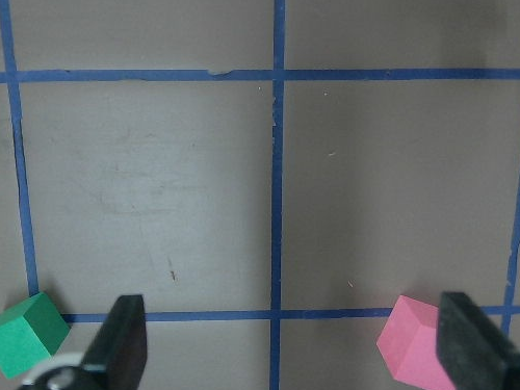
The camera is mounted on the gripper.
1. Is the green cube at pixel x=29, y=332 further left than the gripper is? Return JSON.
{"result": true}
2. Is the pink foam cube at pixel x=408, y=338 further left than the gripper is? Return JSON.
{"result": false}
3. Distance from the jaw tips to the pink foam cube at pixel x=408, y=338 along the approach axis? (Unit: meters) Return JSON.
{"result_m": 0.263}
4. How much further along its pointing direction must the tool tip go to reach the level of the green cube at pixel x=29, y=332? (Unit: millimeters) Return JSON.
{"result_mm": 245}
